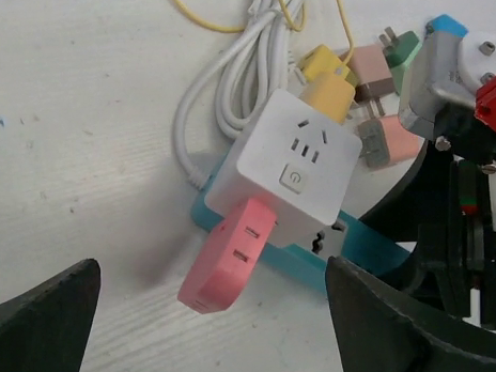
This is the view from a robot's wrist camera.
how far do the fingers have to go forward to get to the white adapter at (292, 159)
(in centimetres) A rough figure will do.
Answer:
7 cm.
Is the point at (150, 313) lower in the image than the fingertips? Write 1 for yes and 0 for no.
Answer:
1.
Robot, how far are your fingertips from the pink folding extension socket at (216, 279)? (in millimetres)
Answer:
38 mm.
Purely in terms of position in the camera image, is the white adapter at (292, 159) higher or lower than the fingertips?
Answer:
Higher.
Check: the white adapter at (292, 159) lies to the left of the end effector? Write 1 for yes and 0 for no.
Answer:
0
